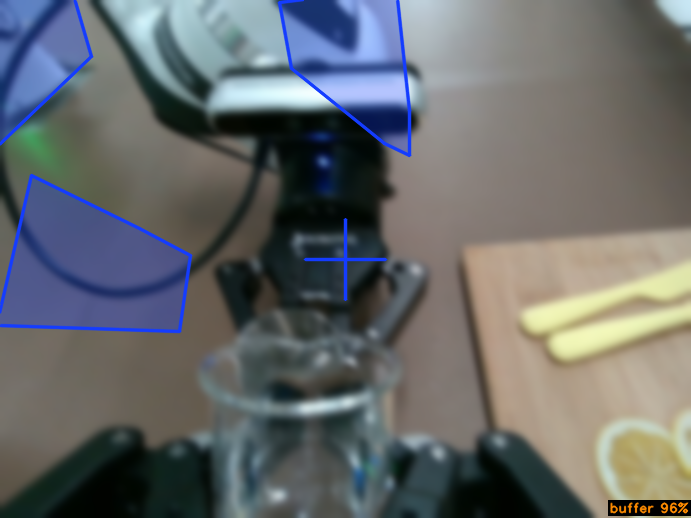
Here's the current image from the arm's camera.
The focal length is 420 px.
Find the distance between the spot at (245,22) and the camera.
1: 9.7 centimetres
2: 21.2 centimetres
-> 2
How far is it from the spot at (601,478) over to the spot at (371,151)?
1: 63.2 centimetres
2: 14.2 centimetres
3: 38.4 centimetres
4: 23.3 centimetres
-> 4
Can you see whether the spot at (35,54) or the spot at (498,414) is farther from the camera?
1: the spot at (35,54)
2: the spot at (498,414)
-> 1
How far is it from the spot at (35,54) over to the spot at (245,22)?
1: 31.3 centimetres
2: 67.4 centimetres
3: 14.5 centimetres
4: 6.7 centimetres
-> 2
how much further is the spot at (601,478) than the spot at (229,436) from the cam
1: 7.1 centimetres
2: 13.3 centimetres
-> 2
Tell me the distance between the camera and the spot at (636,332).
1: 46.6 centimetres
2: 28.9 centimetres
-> 2
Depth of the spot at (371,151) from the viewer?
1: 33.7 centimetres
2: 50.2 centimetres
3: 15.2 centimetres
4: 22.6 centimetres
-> 4
